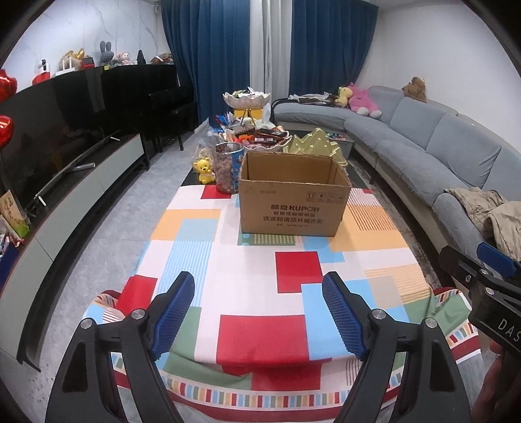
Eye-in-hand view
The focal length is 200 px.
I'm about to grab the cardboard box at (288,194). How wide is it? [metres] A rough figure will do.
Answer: About 0.22m, judging by the image.
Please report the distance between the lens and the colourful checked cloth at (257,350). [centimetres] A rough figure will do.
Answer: I'd say 28cm.
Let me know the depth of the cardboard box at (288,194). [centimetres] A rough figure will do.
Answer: Close to 39cm.
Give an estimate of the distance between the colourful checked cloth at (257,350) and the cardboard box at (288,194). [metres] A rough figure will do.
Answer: Close to 0.29m.
